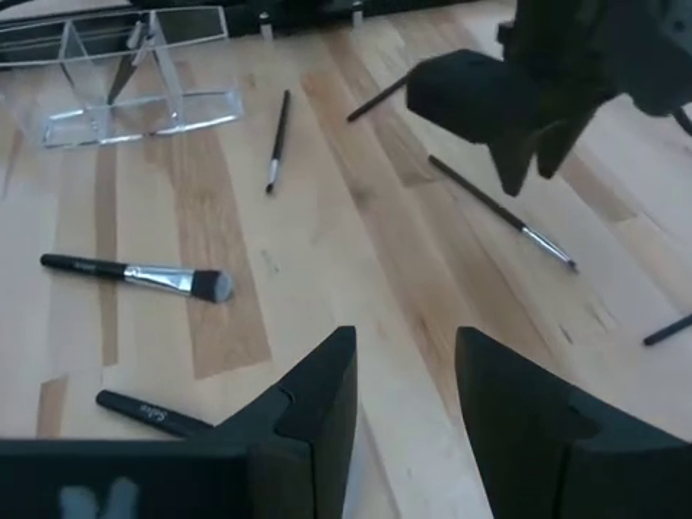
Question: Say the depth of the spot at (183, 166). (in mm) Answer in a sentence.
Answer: The range from the camera to the spot at (183, 166) is 394mm.

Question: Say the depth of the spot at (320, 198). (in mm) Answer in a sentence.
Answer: The range from the camera to the spot at (320, 198) is 370mm.

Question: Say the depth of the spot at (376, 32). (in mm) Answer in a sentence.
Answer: The range from the camera to the spot at (376, 32) is 532mm.

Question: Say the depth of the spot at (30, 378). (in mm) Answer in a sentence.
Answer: The range from the camera to the spot at (30, 378) is 280mm.

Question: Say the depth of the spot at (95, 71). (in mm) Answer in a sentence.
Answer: The range from the camera to the spot at (95, 71) is 374mm.

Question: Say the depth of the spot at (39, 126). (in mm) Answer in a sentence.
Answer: The range from the camera to the spot at (39, 126) is 430mm.

